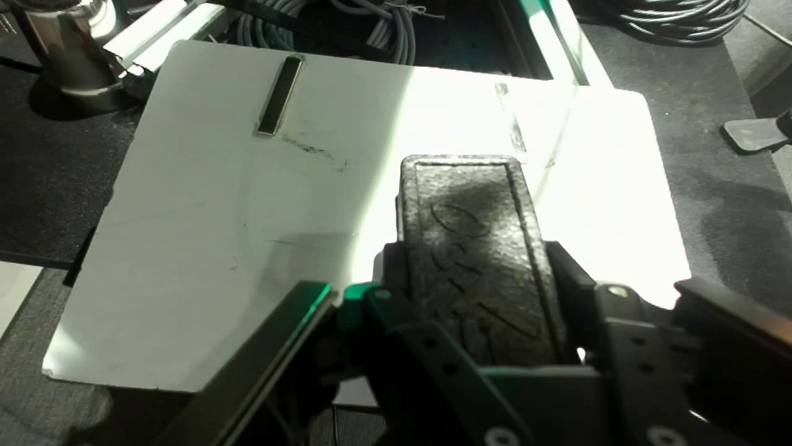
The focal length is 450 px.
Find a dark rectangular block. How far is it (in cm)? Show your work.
Location: (464, 205)
Endpoints: (407, 278), (544, 245)
Span in pixels = √((544 − 407)² + (278 − 245)²) = 141 px
Physical span ≈ 4.7 cm
Depth = focal length × physical span ÷ span in pixels = 450 × 4.7 ÷ 141 = 15.0 cm
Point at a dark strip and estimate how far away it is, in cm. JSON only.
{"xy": [281, 96], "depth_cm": 26.7}
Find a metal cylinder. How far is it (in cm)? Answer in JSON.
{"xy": [68, 55], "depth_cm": 28.6}
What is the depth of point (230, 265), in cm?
21.6
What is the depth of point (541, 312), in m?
0.134
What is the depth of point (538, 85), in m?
0.293
